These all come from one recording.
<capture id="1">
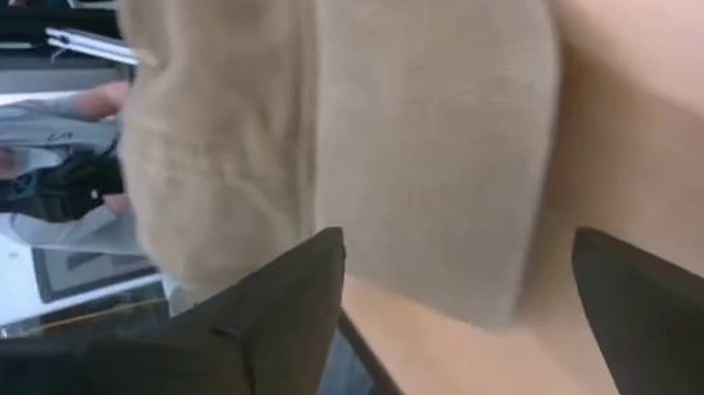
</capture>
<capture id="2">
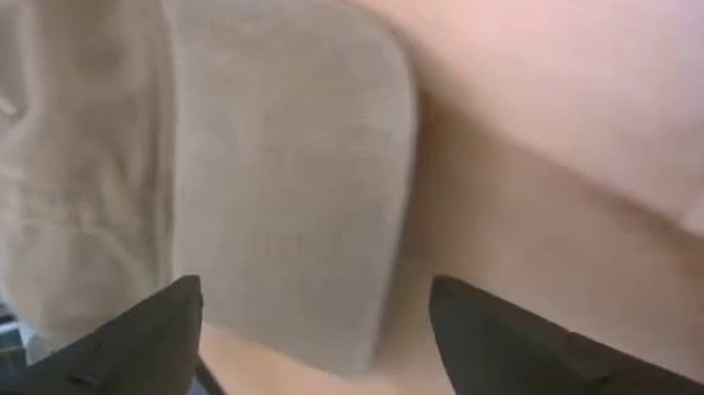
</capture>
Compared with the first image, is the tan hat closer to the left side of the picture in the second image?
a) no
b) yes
b)
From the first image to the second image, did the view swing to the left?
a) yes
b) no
b)
